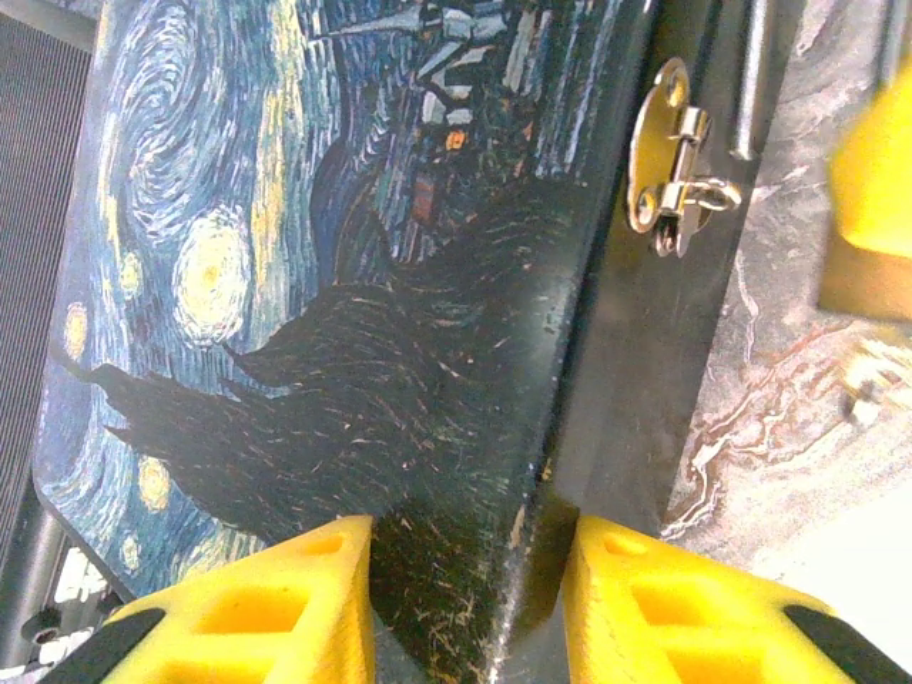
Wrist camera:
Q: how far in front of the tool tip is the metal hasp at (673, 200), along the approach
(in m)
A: Estimated 0.008 m.
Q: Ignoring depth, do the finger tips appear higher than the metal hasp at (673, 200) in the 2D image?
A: No.
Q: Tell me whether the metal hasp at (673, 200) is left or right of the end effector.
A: Pretty sure it's right.
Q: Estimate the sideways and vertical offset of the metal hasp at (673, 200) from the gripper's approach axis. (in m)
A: Go 0.027 m to the right and 0.057 m up.
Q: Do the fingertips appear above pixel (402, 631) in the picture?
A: Yes.
